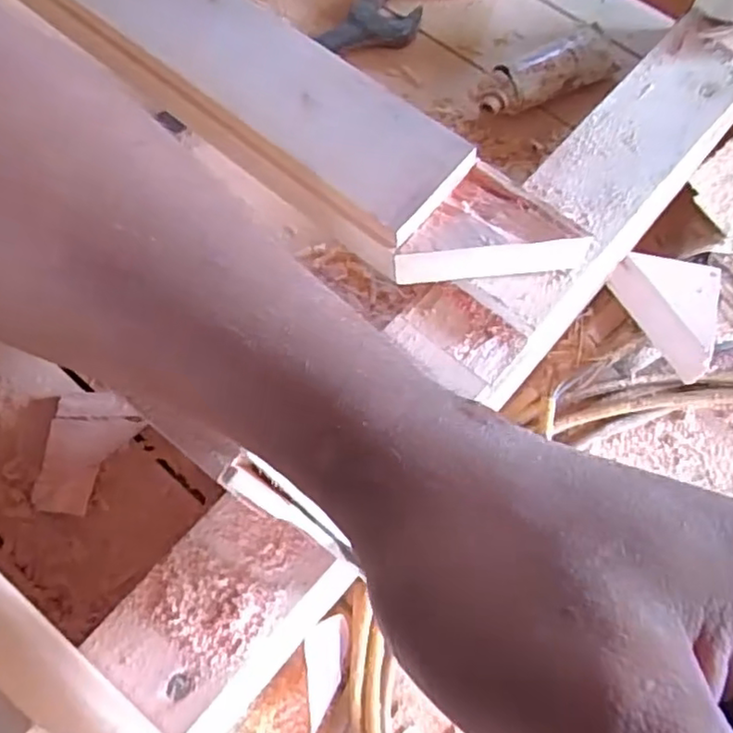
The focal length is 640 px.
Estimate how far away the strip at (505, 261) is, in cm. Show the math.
Edge pixels: (394, 271), (586, 252)
True size: about 9.0 cm
Apparent size = sqrt((586 - 394)^2 + (271 - 252)^2) = 193 px
Distance from the camera = focal length * true size / apparent size = 640 * 9.0 / 193 = 29.8 cm
